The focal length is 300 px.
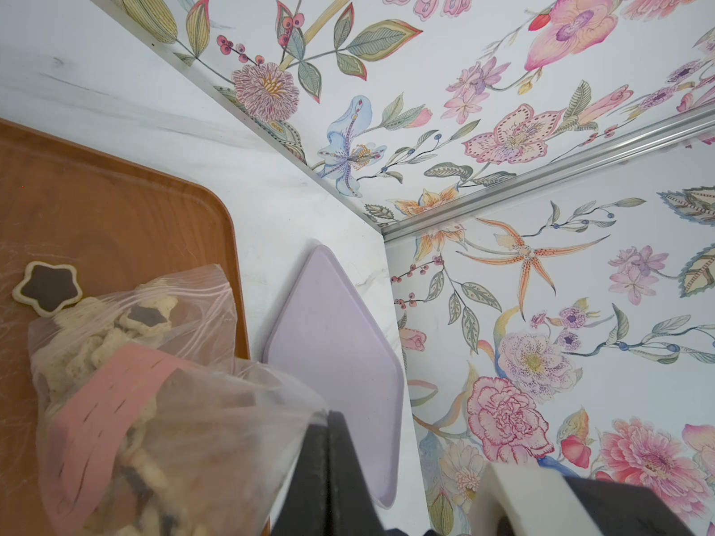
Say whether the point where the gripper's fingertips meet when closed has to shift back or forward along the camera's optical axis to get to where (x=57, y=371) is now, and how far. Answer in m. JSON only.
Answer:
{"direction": "forward", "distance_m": 0.045}

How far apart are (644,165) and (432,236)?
0.388 metres

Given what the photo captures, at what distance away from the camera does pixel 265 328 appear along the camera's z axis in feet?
1.022

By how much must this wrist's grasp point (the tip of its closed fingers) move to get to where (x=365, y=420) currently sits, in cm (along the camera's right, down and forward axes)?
(1.9, 15.6, 34.3)

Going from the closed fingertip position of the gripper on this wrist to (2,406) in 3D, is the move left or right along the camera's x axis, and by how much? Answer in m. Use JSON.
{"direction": "left", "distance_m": 0.168}

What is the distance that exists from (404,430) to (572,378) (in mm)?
308

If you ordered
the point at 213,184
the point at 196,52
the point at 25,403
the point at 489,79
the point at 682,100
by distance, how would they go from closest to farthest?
the point at 25,403
the point at 213,184
the point at 196,52
the point at 489,79
the point at 682,100

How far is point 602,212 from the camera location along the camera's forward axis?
611 mm

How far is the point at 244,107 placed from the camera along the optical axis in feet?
1.284

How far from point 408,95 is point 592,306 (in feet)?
1.573

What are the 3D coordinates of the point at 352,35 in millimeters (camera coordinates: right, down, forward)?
(-7, -248, 339)

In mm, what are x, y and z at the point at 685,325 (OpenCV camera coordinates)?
(510, 84, 526)

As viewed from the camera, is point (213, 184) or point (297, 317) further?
point (297, 317)

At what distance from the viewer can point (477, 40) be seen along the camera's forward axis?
374mm

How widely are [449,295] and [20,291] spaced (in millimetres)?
681

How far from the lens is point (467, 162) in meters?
0.597

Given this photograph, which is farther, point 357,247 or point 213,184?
point 357,247

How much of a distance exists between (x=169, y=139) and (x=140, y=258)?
0.117 meters

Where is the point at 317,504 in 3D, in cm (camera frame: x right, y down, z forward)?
(-0.9, 4.5, 6.2)

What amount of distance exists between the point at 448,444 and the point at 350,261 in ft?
1.344

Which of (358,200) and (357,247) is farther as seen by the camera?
(358,200)

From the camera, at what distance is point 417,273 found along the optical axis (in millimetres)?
754

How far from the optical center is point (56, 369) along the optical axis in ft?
0.464

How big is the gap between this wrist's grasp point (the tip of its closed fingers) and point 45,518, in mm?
171

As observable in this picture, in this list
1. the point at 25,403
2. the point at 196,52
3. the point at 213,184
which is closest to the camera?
the point at 25,403

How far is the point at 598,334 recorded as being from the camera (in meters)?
0.572

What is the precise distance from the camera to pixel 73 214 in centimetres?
17.9
